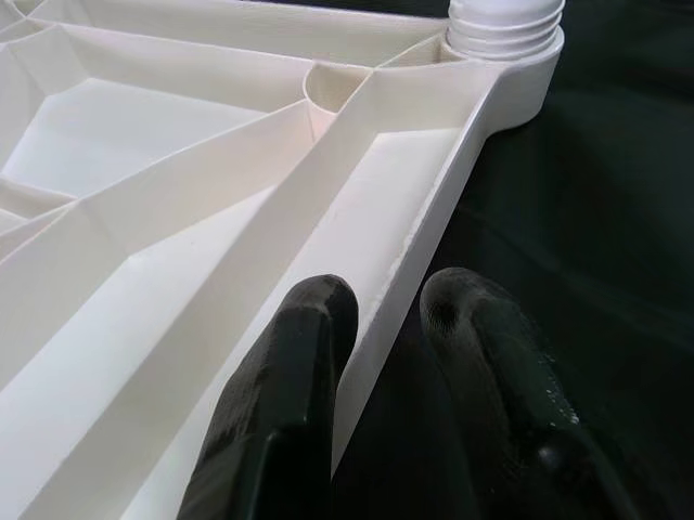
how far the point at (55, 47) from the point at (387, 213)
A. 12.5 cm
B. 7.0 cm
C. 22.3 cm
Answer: C
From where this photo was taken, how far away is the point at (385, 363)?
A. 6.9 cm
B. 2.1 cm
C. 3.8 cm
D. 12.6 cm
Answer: D
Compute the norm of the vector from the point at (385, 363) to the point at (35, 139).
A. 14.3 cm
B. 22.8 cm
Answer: B
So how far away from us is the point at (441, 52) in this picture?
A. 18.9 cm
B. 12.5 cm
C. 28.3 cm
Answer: A
